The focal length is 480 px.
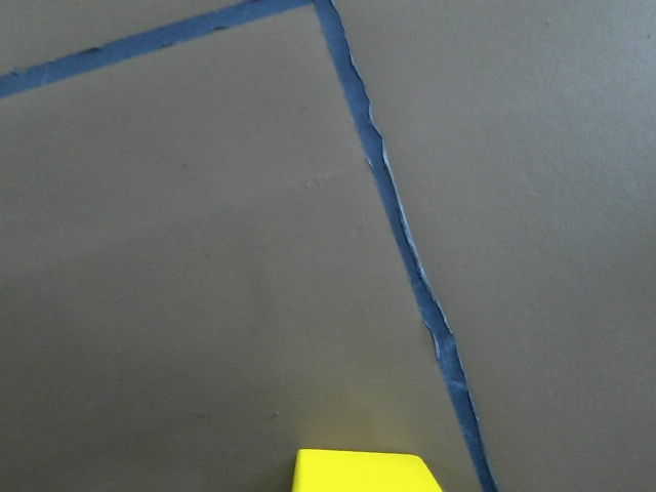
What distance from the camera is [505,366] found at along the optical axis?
0.647 ft

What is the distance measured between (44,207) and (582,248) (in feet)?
0.745

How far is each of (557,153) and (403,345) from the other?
0.349 feet

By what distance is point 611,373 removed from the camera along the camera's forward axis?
19.8 centimetres

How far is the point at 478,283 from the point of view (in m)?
0.200

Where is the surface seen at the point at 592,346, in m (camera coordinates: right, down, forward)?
(0.110, 0.041, 0.199)

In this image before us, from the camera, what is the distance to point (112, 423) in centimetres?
19.2

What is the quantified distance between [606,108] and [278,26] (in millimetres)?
148

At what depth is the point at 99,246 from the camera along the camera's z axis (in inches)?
7.79

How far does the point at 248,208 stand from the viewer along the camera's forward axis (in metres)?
0.201

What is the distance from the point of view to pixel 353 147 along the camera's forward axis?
20.4 cm

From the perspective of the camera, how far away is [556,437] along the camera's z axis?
195mm

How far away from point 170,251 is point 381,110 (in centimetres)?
10.8

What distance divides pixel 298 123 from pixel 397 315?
0.091m

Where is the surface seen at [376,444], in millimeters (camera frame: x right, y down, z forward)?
(20, 79, 193)

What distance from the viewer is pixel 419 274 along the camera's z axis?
200 millimetres

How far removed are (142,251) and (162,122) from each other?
0.056 m

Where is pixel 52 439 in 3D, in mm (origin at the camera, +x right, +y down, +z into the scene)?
(-111, 77, 191)
